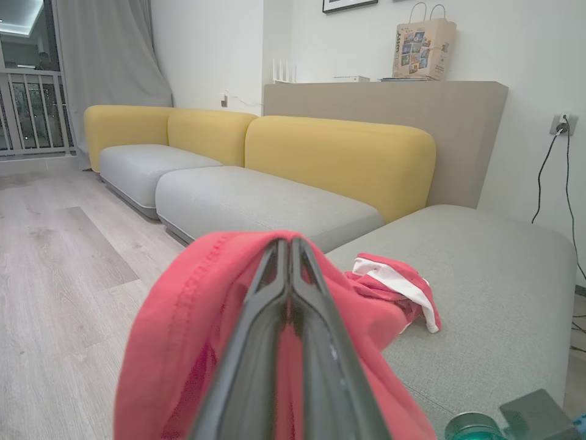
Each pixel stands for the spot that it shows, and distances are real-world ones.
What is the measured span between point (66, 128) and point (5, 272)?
8.243 feet

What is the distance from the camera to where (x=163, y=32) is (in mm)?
3178

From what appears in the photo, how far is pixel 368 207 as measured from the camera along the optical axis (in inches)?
50.31

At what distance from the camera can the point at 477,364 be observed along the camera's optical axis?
0.47m

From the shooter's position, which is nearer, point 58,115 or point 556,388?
point 556,388

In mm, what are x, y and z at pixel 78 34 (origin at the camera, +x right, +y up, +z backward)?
(-2083, 1797, -2769)

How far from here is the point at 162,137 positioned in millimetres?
2746

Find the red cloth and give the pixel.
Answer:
(181, 341)

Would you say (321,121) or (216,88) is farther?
(216,88)

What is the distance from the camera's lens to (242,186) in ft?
4.56

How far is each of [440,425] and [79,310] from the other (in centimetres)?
117.9

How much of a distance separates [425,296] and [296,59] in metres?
2.30

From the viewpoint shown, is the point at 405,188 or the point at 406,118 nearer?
the point at 405,188

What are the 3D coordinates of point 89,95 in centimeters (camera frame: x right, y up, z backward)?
(-205.9, 125.7, -294.6)

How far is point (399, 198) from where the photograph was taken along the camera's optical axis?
129.4cm

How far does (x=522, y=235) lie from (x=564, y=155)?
1.806 ft

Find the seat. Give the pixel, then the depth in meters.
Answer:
[487,275], 0.712 meters

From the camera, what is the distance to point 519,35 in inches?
49.79

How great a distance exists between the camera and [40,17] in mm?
2789
